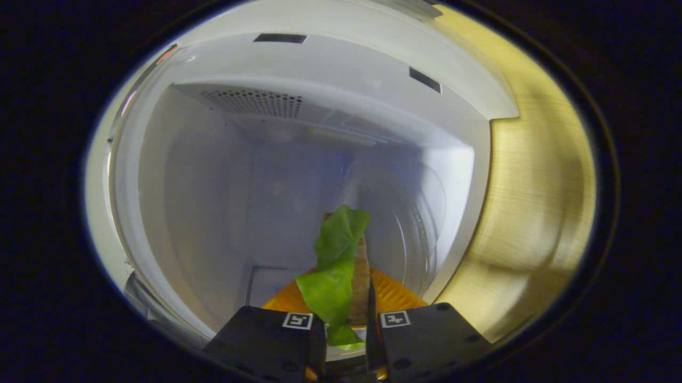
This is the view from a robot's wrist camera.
From the viewpoint of this photo, the food at pixel (341, 266) is 9.9 cm away.
From the viewpoint of this photo, pixel (350, 239) is 11.5 cm away.
From the viewpoint of this photo, pixel (362, 322) is 6.7 cm away.
From the viewpoint of this photo, pixel (329, 202) is 33.5 cm away.
From the viewpoint of this photo, pixel (322, 175) is 32.3 cm away.
From the viewpoint of this photo, pixel (327, 175) is 32.5 cm away.
Pixel (357, 90) is at a depth of 7.2 cm.
The estimated distance from pixel (327, 175) to the food at pixel (341, 266) is 24.7 cm.
